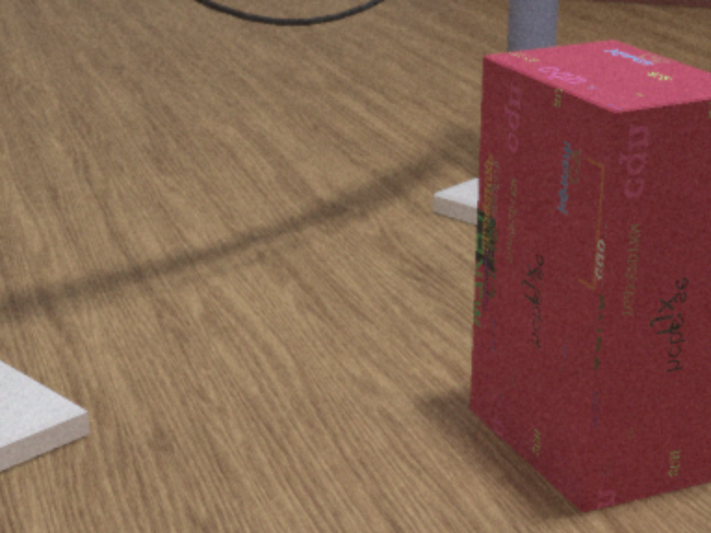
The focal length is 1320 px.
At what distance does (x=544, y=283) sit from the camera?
1.717ft

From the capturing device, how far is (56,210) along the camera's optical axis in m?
0.86

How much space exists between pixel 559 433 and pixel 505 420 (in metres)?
0.04

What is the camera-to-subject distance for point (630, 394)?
1.676ft

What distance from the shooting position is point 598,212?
1.577 feet

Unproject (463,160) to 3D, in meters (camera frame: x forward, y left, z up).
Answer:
(0.953, -0.077, 0.075)

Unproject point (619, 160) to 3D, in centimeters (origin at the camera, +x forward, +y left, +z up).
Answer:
(47.0, -9.2, 3.7)

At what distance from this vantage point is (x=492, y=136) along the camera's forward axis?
0.54 metres

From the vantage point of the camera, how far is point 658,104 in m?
0.47

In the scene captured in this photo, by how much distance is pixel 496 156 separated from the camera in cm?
54.4

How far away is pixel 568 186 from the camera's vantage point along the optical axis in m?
0.50

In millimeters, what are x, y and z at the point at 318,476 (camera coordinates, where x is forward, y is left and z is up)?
(549, 15, -88)

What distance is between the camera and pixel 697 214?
49.3 cm
